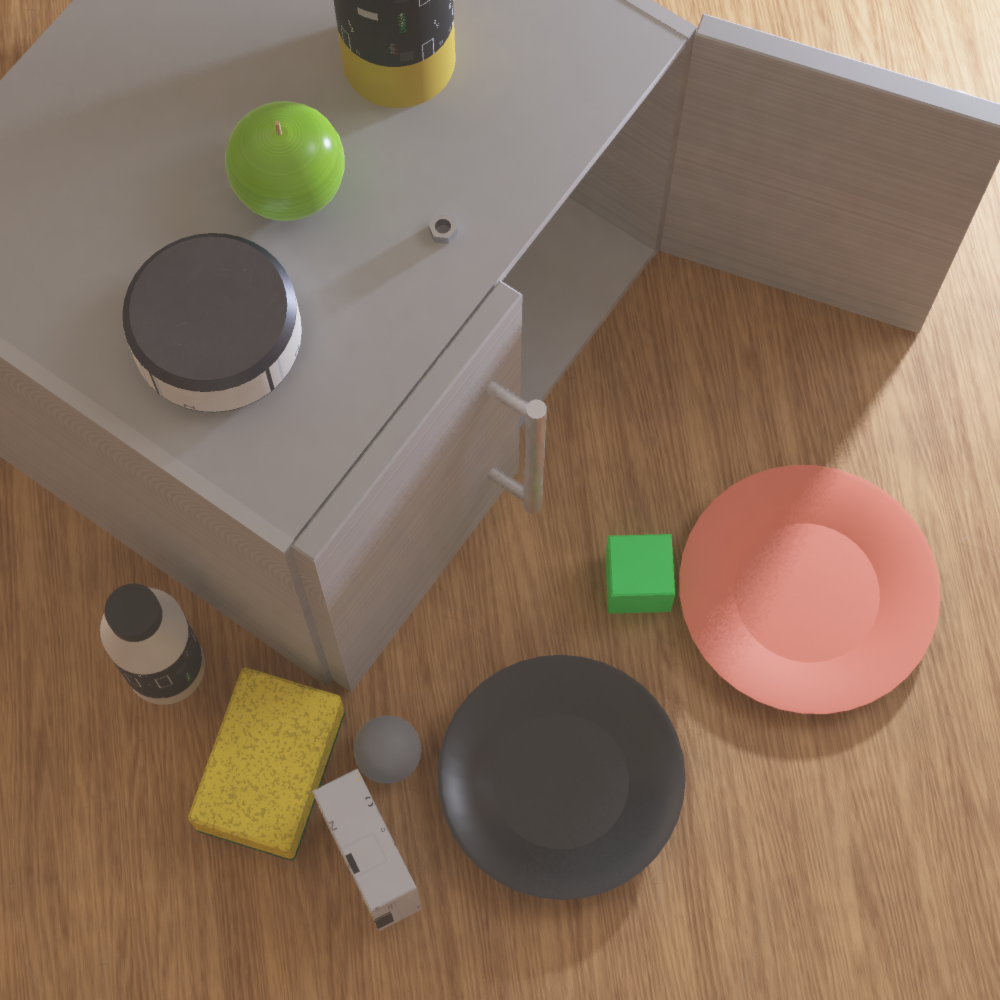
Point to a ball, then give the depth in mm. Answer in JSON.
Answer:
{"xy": [387, 749], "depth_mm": 1170}

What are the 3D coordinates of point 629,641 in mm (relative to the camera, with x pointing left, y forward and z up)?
(-79, 1232, -86)

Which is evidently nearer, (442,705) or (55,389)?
(55,389)

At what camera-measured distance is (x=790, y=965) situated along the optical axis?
1.17m

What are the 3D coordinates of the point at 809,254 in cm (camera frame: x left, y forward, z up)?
(-19.1, 125.4, 15.2)

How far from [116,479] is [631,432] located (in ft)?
1.13

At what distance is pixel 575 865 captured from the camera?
117.6 centimetres

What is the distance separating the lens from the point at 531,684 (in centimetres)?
120.8

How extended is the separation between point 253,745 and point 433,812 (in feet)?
0.37

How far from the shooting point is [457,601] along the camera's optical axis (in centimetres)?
124.1

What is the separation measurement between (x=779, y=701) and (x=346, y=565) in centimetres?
30.9

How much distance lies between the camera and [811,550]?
1.25m

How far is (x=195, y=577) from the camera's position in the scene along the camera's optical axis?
119.3 centimetres

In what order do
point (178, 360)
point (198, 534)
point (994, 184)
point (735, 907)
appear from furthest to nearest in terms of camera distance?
point (994, 184) > point (735, 907) > point (198, 534) > point (178, 360)

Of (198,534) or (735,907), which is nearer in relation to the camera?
(198,534)

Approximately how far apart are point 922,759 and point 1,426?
1.894ft

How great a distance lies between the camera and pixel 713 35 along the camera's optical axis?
1.08 meters

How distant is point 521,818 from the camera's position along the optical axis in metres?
1.19
